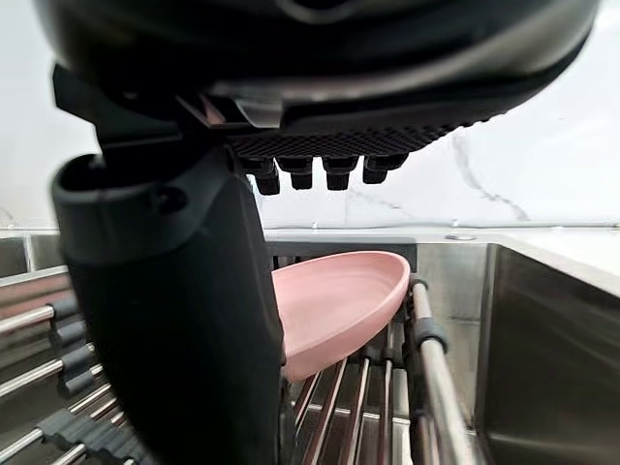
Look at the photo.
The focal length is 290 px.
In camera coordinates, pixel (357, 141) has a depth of 7.1 cm.
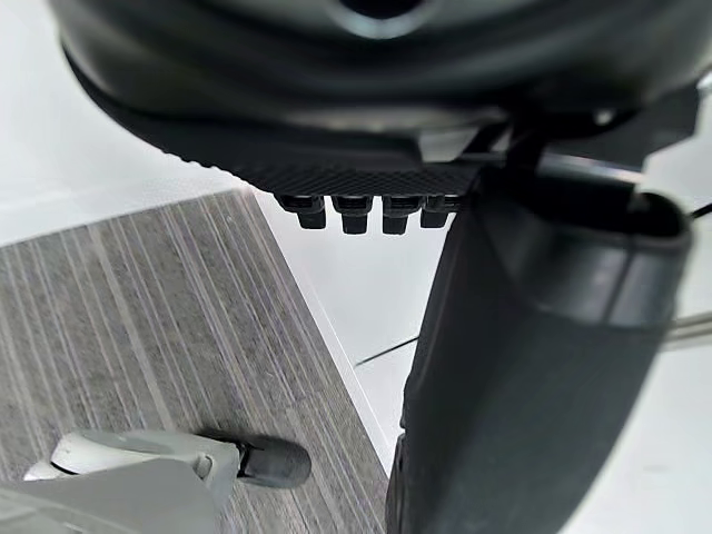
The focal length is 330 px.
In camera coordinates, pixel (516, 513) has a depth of 5.1 cm.
